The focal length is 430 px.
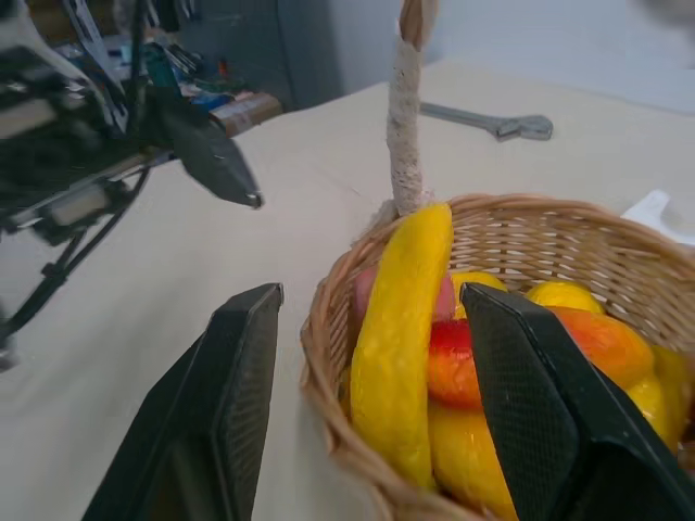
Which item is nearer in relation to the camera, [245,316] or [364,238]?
[245,316]

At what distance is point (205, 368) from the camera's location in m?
0.066

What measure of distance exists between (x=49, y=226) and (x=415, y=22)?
0.158 metres

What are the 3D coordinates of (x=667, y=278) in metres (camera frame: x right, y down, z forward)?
(0.179, 0.010, 0.231)

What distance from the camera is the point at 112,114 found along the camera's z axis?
0.156m

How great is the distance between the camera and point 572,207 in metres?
0.262

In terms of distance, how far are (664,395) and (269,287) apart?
20.6 cm

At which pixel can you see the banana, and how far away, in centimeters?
[401, 327], 17.7 centimeters

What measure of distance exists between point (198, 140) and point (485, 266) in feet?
0.643

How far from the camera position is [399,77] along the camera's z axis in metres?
0.182

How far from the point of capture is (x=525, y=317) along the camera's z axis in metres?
0.075

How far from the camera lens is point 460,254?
27.3 centimetres

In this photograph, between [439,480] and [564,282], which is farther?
[564,282]

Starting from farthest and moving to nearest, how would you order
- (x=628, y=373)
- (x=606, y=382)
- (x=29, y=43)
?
(x=628, y=373)
(x=29, y=43)
(x=606, y=382)

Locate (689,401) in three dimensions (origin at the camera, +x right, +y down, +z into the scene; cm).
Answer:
(16.5, 6.7, 20.0)

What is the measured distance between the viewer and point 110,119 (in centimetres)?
15.6

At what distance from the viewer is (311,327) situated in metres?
0.207

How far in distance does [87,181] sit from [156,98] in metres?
0.041
